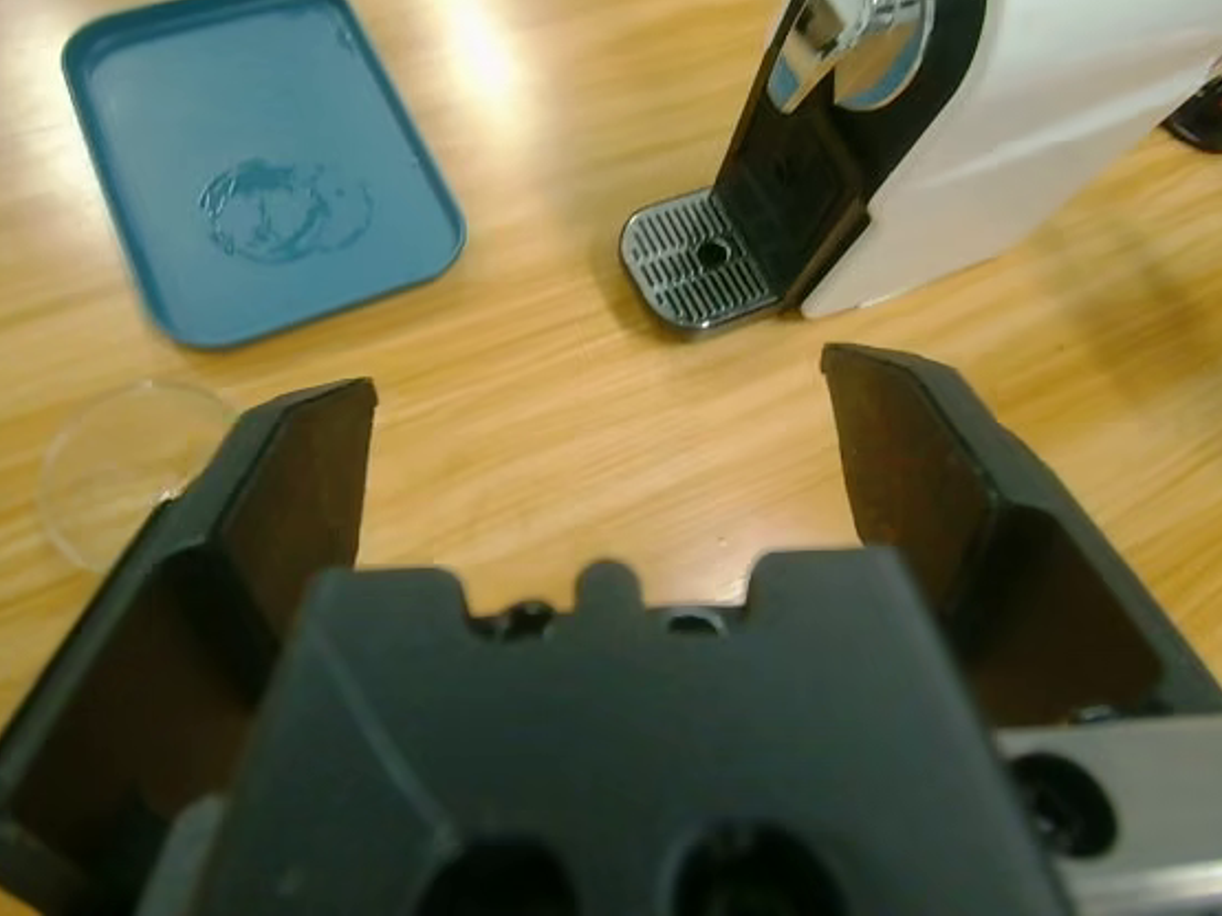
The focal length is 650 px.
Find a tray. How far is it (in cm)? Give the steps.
Location: (256, 157)
Opposite edges: (109, 204), (399, 101)
Size in the image = √((399 - 109)² + (204 - 101)²) = 308 px
True size ≈ 17.2 cm
Distance = focal length × true size / size in the image = 650 × 17.2 / 308 = 36.3 cm
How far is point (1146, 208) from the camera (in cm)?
48.4
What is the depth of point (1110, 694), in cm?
6.4
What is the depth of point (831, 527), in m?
0.358
